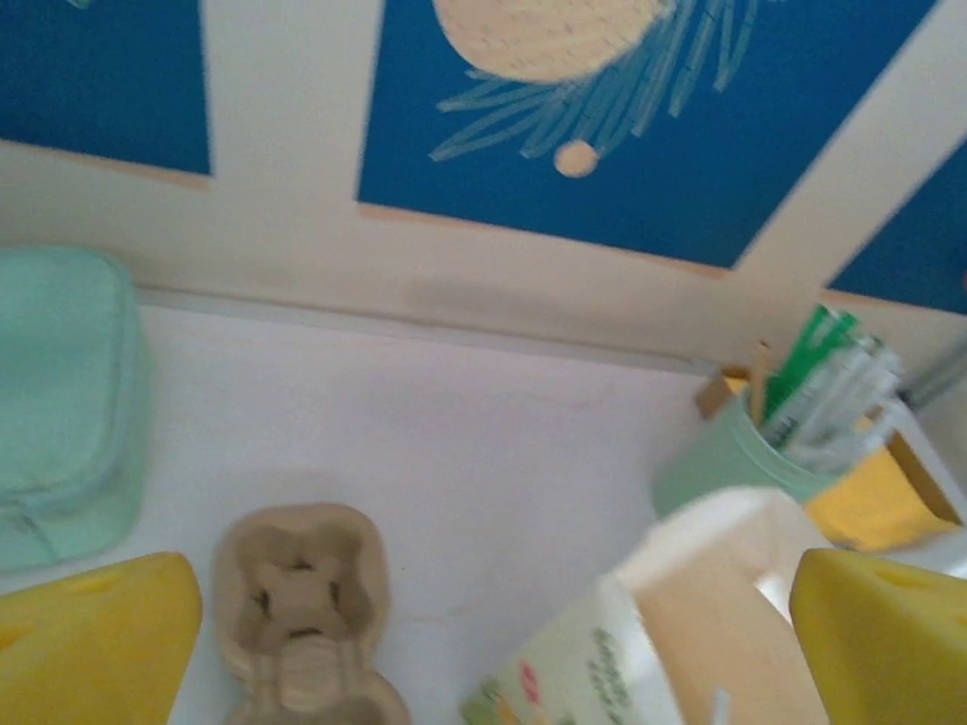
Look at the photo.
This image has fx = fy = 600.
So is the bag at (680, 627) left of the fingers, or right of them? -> Right.
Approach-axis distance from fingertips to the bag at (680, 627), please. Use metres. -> About 0.19m.
